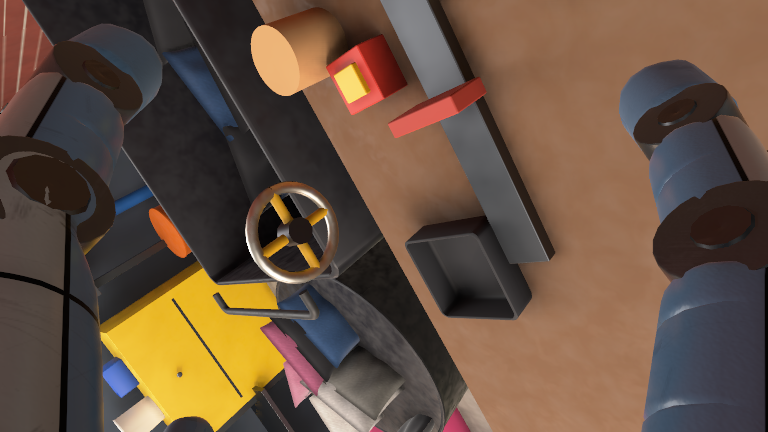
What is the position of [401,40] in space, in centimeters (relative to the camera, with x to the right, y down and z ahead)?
(2.0, -20.4, 55.2)

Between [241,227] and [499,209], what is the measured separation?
1.112 m

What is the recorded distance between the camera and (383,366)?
1.885m

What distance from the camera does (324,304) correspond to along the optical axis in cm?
193.1

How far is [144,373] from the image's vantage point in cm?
277.9

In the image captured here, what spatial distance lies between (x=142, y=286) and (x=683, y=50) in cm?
351.7

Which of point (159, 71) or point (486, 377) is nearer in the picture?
point (159, 71)

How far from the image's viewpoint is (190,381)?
9.615 ft

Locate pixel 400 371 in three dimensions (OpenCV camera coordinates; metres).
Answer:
(0.065, 0.608, 1.861)

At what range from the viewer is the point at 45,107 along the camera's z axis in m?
0.071

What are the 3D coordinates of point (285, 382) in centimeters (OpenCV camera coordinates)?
(-79.6, 134.5, 384.4)

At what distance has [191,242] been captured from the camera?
142.2 centimetres

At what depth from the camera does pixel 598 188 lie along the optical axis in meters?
0.514

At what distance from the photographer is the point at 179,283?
2974 millimetres

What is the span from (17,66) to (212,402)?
83.80 inches

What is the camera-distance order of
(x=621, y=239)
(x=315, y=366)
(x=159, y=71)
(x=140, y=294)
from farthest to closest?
(x=140, y=294)
(x=315, y=366)
(x=621, y=239)
(x=159, y=71)

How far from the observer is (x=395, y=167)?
701mm

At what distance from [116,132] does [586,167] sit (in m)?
0.504

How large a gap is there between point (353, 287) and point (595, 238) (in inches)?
51.35

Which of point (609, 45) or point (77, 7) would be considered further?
point (77, 7)

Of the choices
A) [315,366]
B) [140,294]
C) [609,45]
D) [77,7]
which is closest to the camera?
[609,45]

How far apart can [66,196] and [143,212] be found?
3.678 metres

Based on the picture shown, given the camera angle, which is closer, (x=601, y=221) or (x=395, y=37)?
(x=601, y=221)
